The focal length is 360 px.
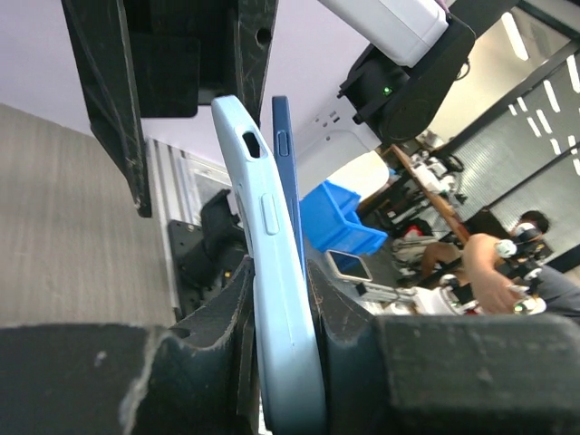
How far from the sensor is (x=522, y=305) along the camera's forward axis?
831 millimetres

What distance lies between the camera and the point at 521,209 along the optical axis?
11.511ft

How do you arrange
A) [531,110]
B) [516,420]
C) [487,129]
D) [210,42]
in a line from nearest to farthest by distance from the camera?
[516,420]
[210,42]
[531,110]
[487,129]

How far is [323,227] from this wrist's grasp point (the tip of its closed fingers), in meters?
0.690

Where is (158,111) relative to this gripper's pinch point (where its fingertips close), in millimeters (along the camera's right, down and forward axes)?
(-75, -82, 61)

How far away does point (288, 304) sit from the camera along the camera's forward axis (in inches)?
3.19

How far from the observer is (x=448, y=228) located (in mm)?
3762

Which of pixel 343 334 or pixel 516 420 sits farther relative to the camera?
pixel 343 334

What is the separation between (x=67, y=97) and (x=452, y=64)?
0.549m

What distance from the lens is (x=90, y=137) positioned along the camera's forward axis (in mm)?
584

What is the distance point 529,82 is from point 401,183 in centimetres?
184.4

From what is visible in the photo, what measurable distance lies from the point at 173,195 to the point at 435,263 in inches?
123.81

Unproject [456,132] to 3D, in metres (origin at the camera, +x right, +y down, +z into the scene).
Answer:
(1.962, -1.028, 4.198)

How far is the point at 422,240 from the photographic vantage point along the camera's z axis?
366.8 centimetres

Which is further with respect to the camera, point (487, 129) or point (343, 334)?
point (487, 129)

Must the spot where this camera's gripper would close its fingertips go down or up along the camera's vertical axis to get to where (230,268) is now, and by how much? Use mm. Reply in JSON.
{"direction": "down", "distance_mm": 48}

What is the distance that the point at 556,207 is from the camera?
10.893ft

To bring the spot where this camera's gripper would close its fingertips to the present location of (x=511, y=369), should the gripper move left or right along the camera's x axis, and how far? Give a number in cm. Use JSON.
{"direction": "right", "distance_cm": 2.3}

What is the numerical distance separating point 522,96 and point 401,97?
14.162 feet

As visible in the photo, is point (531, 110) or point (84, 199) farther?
point (531, 110)

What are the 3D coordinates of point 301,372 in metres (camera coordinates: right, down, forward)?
(0.002, 0.031, 0.073)

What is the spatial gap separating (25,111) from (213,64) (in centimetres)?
48.3

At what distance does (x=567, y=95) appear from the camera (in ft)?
11.420

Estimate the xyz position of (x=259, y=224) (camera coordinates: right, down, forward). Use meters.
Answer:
(-0.009, 0.001, 0.097)

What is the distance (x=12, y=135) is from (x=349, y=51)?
566 millimetres

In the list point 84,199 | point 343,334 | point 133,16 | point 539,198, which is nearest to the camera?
point 343,334

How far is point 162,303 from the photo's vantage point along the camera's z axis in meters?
0.475
